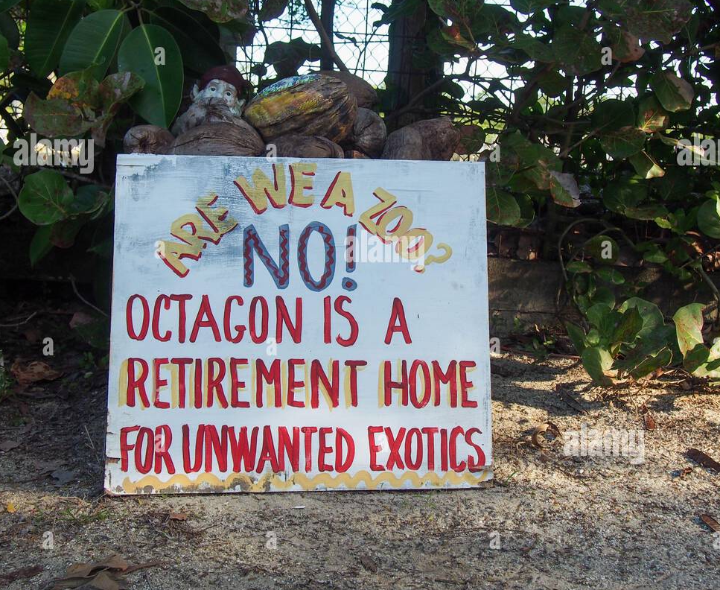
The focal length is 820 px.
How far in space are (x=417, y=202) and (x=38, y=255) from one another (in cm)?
133

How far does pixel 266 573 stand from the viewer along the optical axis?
182cm

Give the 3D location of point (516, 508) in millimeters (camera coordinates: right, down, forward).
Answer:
(416, 567, 2173)

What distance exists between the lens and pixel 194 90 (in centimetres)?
279

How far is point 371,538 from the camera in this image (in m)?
2.00

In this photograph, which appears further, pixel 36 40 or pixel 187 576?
pixel 36 40

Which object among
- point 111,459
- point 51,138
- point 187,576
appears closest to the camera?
point 187,576

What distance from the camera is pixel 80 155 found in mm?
2762

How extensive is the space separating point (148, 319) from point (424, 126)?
113 cm

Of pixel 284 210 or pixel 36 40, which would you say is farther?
pixel 36 40

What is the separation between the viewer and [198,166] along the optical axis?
234 cm

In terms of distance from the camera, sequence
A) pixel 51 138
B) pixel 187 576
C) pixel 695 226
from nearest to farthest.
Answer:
pixel 187 576
pixel 51 138
pixel 695 226

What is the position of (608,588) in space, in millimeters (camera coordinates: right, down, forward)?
(546, 644, 1789)

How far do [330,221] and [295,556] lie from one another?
943mm

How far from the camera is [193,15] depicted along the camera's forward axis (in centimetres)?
304

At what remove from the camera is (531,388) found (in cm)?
303

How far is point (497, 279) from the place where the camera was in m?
3.47

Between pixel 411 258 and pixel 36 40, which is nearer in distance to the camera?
pixel 411 258

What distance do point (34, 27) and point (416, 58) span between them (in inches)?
56.8

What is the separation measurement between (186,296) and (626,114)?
1.70 metres

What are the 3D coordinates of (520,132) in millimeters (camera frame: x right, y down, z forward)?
(581, -588, 2935)

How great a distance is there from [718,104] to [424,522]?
7.28ft

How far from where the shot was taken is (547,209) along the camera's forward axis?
11.4 feet
